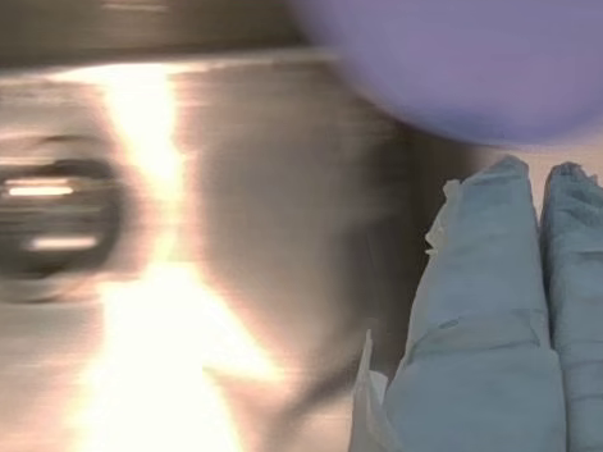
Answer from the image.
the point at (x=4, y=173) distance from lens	66 centimetres.
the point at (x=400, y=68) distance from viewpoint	42 centimetres.
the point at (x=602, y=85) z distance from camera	41 centimetres.
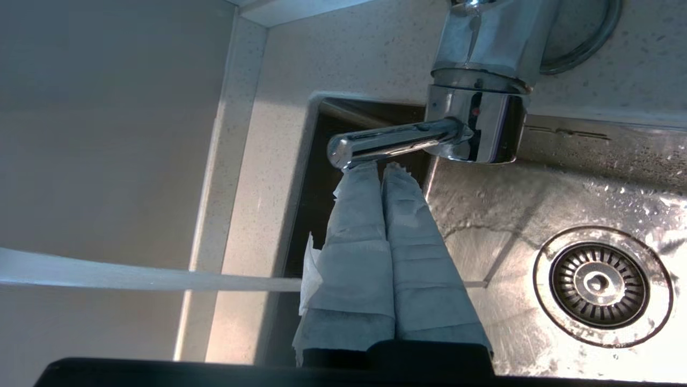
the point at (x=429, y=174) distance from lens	54 centimetres.
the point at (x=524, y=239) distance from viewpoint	43 centimetres.
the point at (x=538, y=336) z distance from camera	40 centimetres.
